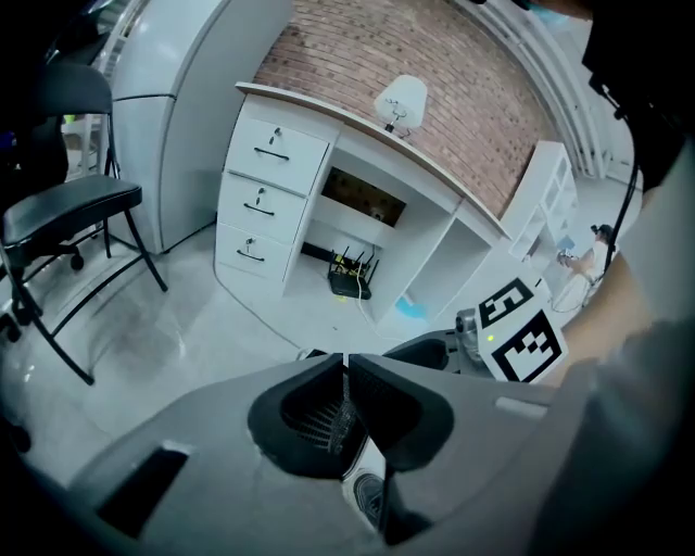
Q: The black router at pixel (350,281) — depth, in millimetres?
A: 1040
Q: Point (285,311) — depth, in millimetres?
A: 686
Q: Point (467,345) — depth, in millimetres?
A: 135
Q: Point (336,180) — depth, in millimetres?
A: 953
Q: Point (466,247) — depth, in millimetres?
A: 776
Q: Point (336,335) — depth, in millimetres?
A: 707
